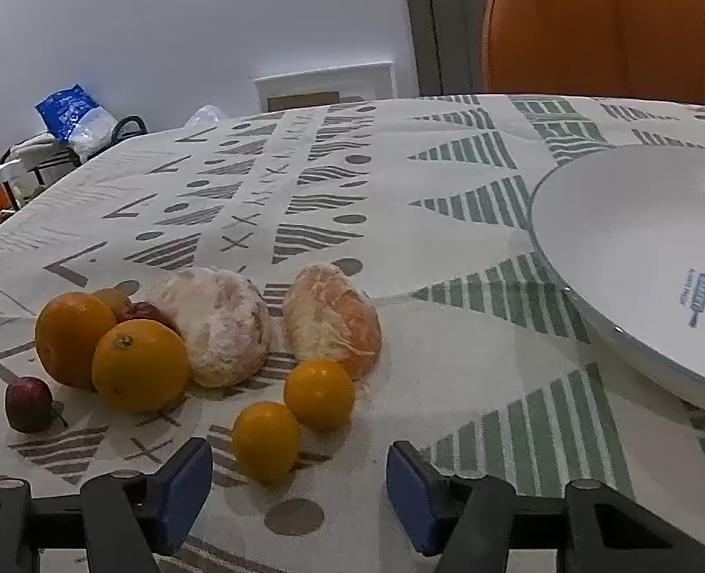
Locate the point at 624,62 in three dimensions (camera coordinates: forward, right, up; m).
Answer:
(0.688, 0.416, 0.340)

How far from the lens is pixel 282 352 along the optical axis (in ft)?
0.746

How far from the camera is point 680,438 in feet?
0.520

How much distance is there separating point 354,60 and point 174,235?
1.517 meters

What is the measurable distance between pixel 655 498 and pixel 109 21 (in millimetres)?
2071

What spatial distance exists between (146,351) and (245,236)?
4.90 inches

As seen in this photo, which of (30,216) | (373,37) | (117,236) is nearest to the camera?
(117,236)

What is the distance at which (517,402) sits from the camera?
0.185 metres

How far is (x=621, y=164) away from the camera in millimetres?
263

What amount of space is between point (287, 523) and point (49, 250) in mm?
295

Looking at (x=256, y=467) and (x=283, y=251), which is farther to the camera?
(x=283, y=251)

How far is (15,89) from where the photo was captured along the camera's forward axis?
1820 millimetres

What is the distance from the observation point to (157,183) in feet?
1.402

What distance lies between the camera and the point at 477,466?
0.165 metres

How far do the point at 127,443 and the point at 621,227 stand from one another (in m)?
0.250

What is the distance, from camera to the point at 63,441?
196mm

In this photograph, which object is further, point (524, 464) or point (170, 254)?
point (170, 254)

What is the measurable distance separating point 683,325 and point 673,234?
0.241 feet

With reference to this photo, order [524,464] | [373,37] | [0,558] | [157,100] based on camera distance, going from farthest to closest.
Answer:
[157,100], [373,37], [524,464], [0,558]

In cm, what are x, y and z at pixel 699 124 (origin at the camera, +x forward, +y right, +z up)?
(39.7, 31.8, 15.0)

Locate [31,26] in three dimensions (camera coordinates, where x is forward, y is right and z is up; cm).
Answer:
(165.9, -122.3, 105.7)

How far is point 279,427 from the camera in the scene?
16.8cm
